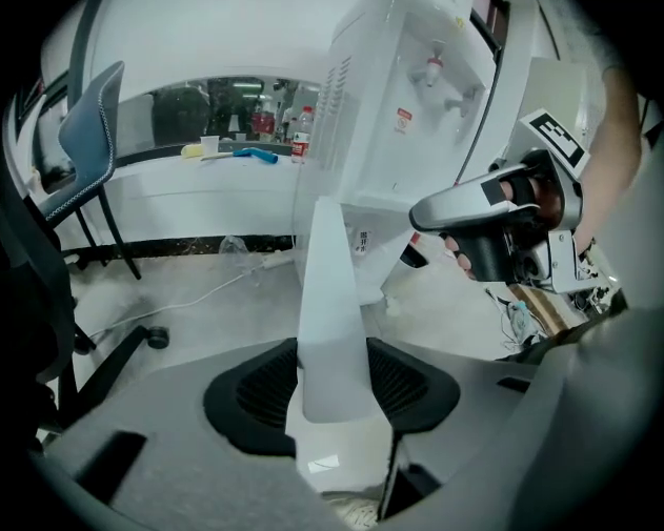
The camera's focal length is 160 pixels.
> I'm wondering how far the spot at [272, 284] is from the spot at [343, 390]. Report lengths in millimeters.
549 millimeters
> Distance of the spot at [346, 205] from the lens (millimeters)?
272 millimeters
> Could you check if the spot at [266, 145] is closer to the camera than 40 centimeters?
No
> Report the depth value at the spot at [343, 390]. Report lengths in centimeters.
8.2 centimeters
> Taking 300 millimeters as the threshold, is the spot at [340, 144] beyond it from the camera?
No
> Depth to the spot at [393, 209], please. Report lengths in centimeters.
30.4 centimeters
